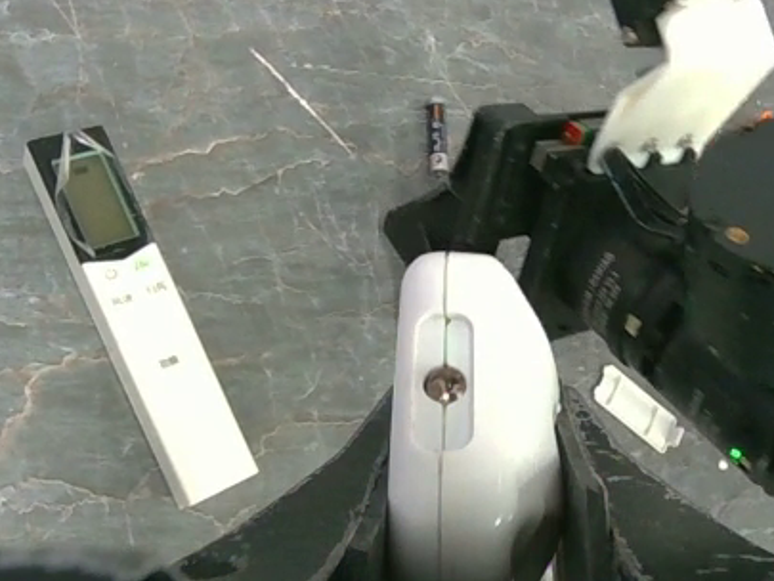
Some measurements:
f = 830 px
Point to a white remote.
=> (471, 474)
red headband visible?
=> No
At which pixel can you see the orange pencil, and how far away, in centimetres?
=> I can't see the orange pencil here.
